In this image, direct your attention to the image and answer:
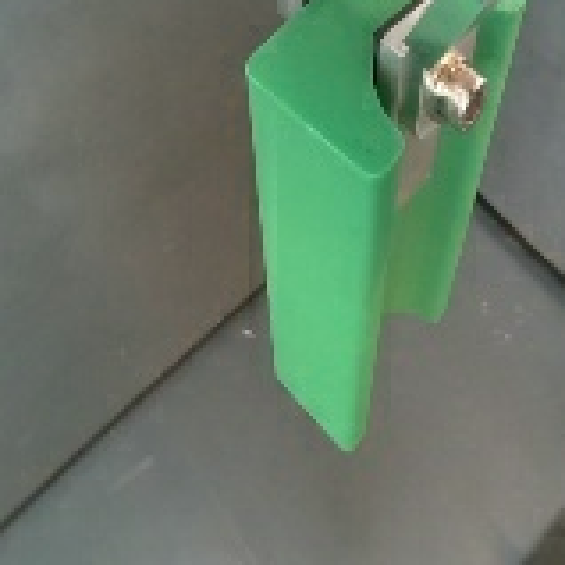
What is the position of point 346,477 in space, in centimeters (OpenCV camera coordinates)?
(3.9, 8.7, 33.3)

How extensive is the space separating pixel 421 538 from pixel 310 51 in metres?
0.251

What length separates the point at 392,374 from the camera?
0.360m

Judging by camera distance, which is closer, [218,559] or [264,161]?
[264,161]

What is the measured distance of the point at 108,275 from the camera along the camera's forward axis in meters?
0.339

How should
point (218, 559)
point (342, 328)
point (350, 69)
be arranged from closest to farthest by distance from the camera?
point (350, 69) < point (342, 328) < point (218, 559)

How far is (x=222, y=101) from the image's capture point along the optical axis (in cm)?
36.0

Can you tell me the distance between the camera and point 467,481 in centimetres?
32.8

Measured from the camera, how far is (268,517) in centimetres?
32.6

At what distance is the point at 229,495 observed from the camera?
1.092 feet

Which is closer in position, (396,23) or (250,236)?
(396,23)

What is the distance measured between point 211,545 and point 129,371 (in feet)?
0.305

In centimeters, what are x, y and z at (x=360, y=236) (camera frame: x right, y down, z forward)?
(1.8, -0.8, 12.7)

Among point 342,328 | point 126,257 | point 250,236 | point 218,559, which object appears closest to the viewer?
point 342,328

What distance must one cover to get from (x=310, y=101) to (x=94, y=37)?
24.2 centimetres

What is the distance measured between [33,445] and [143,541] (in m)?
0.075

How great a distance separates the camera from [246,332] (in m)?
0.378

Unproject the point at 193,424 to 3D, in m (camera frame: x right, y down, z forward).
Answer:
(-0.054, 0.066, 0.353)

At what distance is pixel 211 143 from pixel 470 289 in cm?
19.3

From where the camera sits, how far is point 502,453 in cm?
33.4

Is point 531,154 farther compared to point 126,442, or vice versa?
point 531,154

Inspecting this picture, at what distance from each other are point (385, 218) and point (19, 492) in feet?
0.933

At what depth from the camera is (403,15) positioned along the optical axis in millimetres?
125
